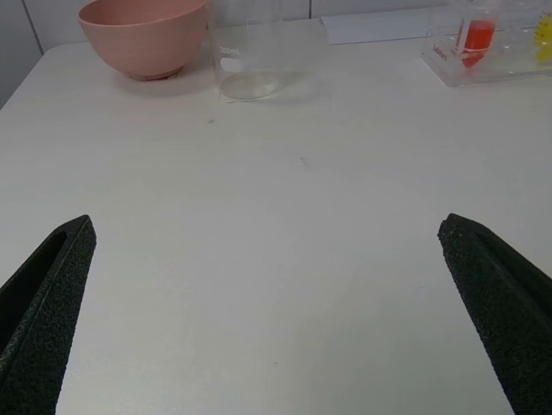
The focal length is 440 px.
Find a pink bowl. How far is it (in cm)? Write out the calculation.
Location: (145, 32)
Edge pixels: (88, 40), (202, 40)
Size in the image = 202 - 88 = 114 px
True size ≈ 12.4 cm
Depth = focal length * true size / size in the image = 440 * 12.4 / 114 = 47.9 cm
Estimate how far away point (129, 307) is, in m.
0.275
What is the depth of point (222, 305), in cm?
27.0
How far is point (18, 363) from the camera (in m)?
0.076
